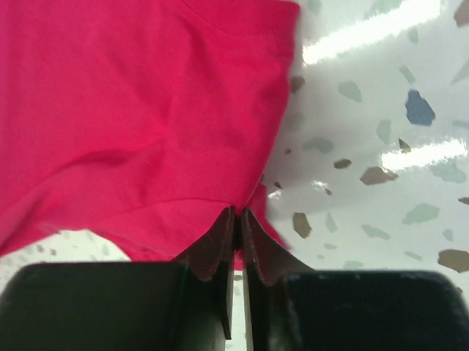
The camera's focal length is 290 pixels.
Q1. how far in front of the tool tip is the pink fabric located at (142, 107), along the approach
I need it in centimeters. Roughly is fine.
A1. around 9 centimeters

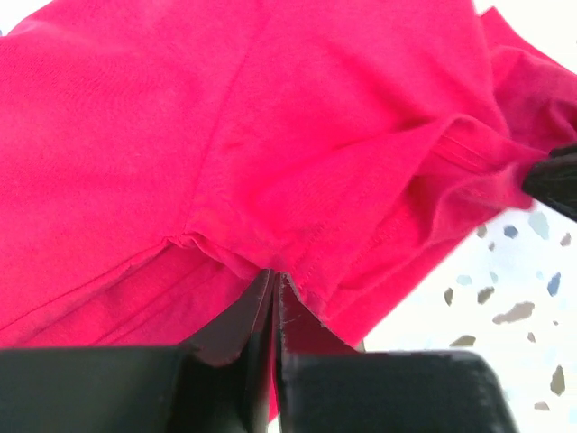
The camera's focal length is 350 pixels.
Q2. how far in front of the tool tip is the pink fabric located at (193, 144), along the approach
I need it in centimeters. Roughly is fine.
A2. around 4 centimeters

